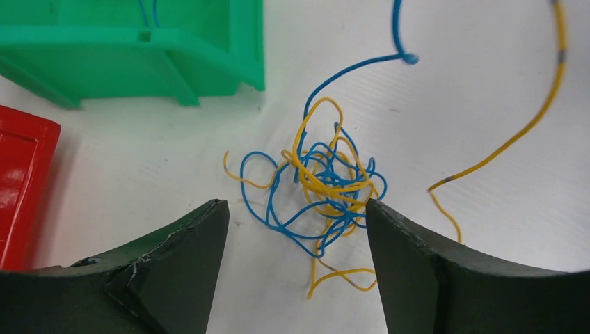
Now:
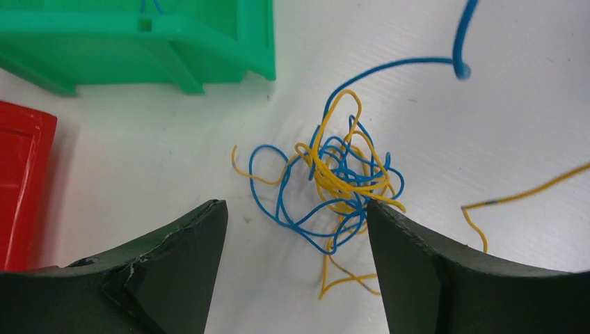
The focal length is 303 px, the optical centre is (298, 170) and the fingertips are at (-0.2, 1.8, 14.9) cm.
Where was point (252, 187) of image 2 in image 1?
[242, 192]
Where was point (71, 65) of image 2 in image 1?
[78, 78]
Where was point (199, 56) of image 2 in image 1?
[194, 67]
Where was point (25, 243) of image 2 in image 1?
[23, 242]
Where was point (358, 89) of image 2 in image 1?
[343, 100]
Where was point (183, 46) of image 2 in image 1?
[178, 56]
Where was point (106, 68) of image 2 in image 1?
[110, 81]
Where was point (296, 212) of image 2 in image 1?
[285, 216]
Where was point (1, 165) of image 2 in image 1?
[6, 167]
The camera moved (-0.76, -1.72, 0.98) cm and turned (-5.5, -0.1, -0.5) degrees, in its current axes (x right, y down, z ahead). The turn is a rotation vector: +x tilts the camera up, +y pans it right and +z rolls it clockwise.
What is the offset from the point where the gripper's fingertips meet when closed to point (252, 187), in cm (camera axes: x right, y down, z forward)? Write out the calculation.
Match in image 1: (242, 192)
Lens distortion: small
Without the rotation = (242, 192) rotated by (5.5, 0.1, 0.5) degrees = (243, 162)
Shift in y = 162 - 187 = -25 px
Pixels from centre = 162 - 170 = -8 px
Depth = (focal length * move down - pixels from centre * move ahead) / shift = (303 * (-1.72) - (-8) * 0.98) / (-25) = (-521.16 - (-7.84)) / (-25) = -513.32 / (-25) = 20.5 cm
Right of the camera = (x - centre x) * depth / focal length = (252 - 298) * 20.5 / 303 = -3.1 cm
Down from the camera = (y - centre y) * depth / focal length = (187 - 170) * 20.5 / 303 = 1.2 cm
From the fingertips = (right, down, depth) - fingertips = (-3.1, 1.2, 20.5) - (-0.2, 1.8, 14.9) = (-2.9, -0.6, 5.6) cm
Between the fingers? no
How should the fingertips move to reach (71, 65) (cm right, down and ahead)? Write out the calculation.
Match in image 1: (78, 78)
Lens distortion: small
Without the rotation = (78, 78) rotated by (5.5, 0.1, 0.5) degrees = (72, 43)
Shift in y = 43 - 65 = -22 px
Pixels from centre = 43 - 170 = -127 px
Depth = (focal length * move down - pixels from centre * move ahead) / shift = (303 * (-1.72) - (-127) * 0.98) / (-22) = (-521.16 - (-124.46)) / (-22) = -396.7 / (-22) = 18.0 cm
Right of the camera ~ -13.7 cm
Down from the camera ~ -6.4 cm
From the fingertips = (right, down, depth) - fingertips = (-13.7, -6.4, 18.0) - (-0.2, 1.8, 14.9) = (-13.5, -8.2, 3.1) cm
Between the fingers? no
